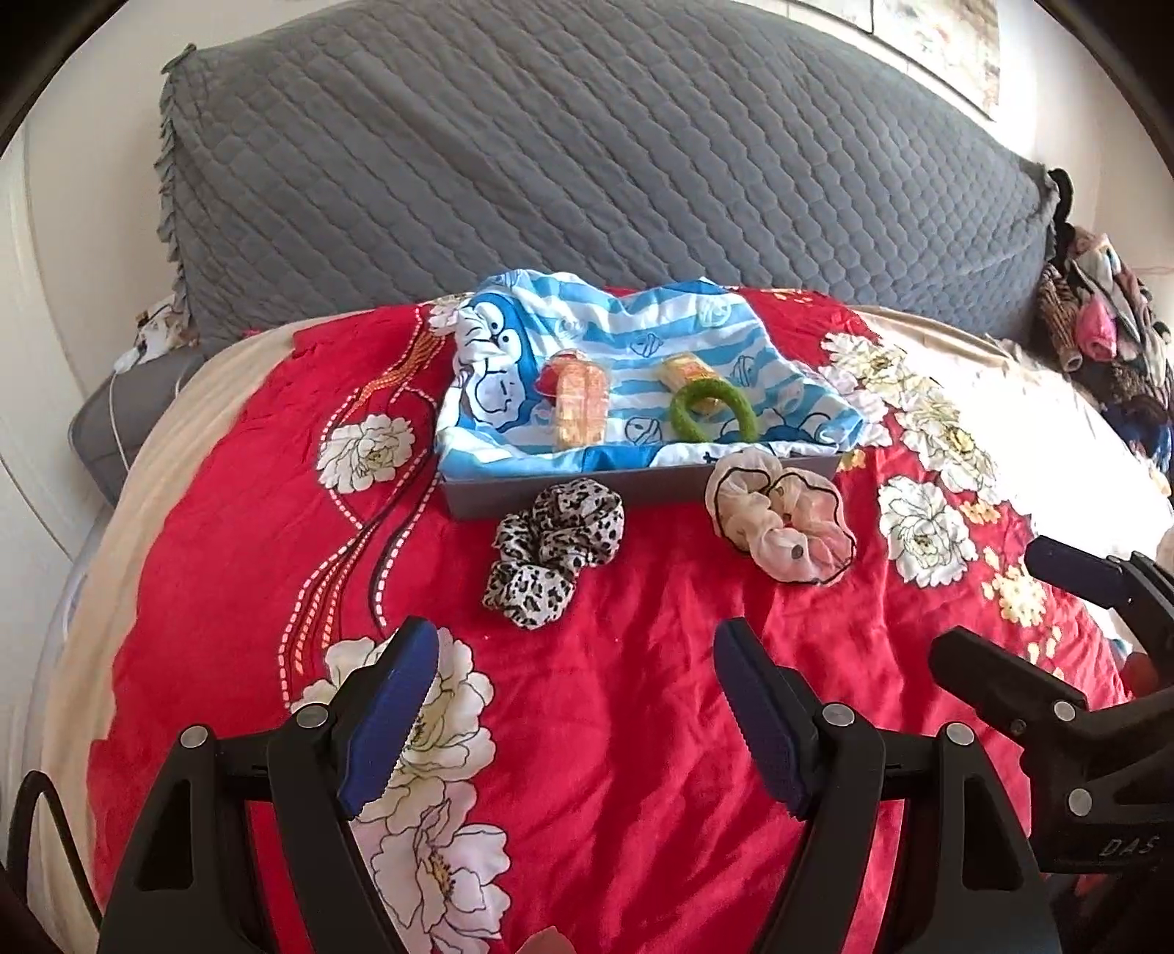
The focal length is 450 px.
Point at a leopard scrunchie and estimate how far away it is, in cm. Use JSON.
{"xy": [555, 547], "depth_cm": 26.5}
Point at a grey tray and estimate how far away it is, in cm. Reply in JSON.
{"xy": [514, 500], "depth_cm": 30.4}
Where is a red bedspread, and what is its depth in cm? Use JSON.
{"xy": [624, 705], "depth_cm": 22.8}
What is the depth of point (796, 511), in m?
0.275
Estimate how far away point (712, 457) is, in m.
0.301
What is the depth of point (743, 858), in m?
0.154
